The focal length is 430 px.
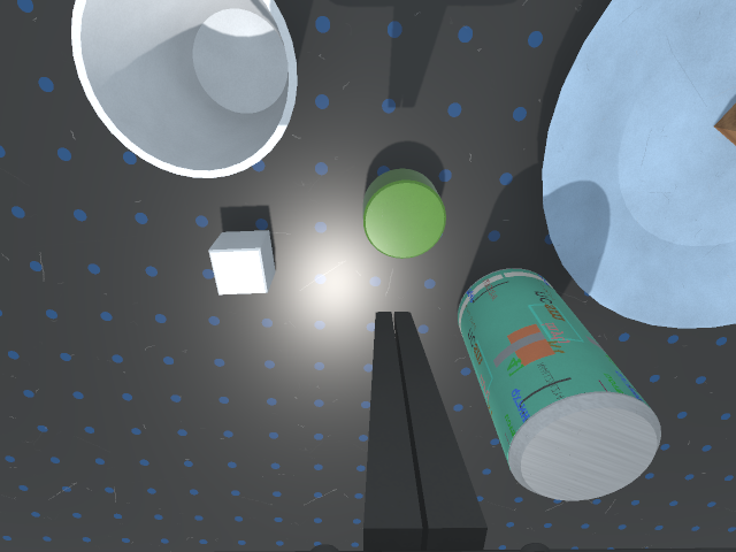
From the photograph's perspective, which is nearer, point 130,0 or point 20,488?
point 130,0

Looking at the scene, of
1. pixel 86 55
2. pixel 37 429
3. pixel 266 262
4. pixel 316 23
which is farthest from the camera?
pixel 37 429

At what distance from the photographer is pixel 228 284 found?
251mm

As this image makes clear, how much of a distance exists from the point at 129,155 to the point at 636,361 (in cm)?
36.5

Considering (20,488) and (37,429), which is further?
(20,488)

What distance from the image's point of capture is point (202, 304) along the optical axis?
0.952ft

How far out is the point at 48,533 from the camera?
40.1 cm

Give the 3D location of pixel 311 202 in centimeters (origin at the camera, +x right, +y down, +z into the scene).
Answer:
(-3.4, -4.4, 25.9)

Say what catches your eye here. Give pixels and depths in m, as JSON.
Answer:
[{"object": "cylinder", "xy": [403, 214], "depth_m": 0.235}, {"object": "cup", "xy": [188, 78], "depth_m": 0.214}, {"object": "can", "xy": [553, 390], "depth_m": 0.184}, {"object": "block", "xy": [243, 262], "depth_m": 0.244}]

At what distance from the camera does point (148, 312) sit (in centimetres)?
29.2

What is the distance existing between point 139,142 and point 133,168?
9.4 centimetres

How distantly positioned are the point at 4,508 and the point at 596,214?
21.02 inches

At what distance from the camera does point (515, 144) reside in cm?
24.5

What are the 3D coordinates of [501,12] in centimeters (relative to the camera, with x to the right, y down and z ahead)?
(6.7, -13.1, 21.5)

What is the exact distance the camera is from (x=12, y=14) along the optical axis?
21.2 cm

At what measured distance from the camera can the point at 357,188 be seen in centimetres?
25.5

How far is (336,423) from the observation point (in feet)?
1.12

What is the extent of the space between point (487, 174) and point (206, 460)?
31.4 centimetres
